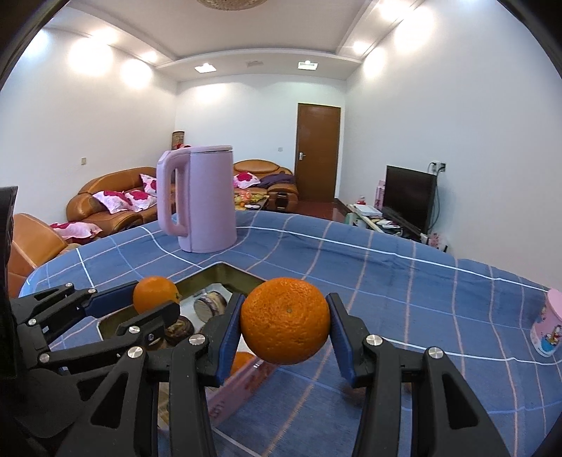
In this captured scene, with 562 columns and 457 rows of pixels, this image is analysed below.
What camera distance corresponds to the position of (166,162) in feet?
1.016

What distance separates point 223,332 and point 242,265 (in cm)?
30.2

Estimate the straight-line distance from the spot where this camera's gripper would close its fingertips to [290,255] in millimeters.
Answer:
283

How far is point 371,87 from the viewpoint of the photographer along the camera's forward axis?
7.593ft

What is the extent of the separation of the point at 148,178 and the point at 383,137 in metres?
3.198

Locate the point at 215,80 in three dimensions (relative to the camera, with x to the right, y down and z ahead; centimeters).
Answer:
(-140.0, -334.5, 338.5)

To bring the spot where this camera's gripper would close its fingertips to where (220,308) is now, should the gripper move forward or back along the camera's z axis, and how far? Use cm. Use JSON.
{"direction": "forward", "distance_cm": 11.0}

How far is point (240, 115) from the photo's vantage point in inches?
145.48

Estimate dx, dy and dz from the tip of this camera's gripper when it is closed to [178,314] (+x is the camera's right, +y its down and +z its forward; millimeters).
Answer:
(-78, 17, 10)

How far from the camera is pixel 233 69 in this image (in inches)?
123.99

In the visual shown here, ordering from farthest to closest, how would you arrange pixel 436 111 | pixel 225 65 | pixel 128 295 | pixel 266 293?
pixel 225 65
pixel 436 111
pixel 128 295
pixel 266 293

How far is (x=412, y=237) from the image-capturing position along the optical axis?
1.437 metres

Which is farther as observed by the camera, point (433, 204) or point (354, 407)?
point (433, 204)

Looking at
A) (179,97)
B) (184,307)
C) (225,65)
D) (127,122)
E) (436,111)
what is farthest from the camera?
(179,97)

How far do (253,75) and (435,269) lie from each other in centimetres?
468.9

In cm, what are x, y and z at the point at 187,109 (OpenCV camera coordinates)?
(-202.7, -278.4, 358.6)

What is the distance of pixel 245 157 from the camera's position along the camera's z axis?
399.8cm

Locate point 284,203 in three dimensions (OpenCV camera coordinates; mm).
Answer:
(19, -592, 3313)

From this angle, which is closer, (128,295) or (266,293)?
(266,293)

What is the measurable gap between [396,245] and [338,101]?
4.421m

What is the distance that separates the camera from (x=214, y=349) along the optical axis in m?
0.073

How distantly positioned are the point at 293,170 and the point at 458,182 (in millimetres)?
3386

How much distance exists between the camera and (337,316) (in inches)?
3.64

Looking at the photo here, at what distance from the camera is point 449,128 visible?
1.068 meters

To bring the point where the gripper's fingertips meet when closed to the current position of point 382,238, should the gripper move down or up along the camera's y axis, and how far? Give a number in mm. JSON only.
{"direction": "up", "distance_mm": 42}

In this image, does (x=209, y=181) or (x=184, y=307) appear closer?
(x=184, y=307)

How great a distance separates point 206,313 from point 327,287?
0.185 meters
